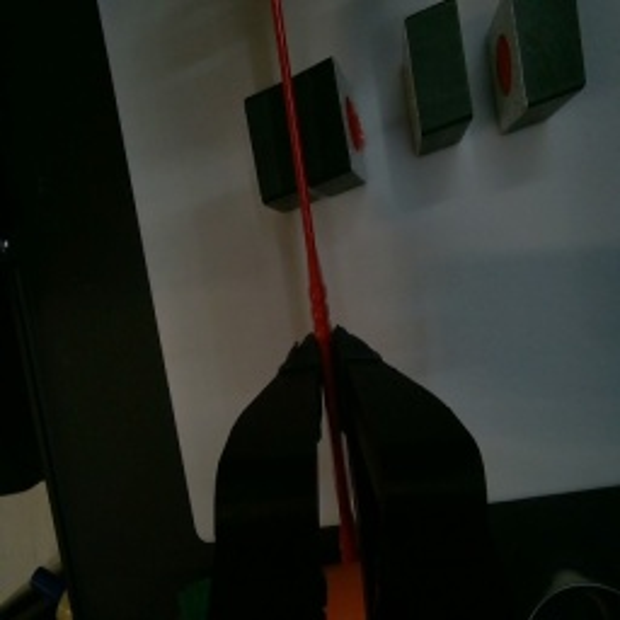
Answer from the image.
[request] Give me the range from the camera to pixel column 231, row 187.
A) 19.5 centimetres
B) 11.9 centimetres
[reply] A
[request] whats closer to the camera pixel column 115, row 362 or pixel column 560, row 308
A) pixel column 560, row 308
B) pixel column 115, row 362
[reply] A
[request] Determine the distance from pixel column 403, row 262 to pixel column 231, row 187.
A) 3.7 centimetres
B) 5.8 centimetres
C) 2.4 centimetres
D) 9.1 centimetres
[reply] D
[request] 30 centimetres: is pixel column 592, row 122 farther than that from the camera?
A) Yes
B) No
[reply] B
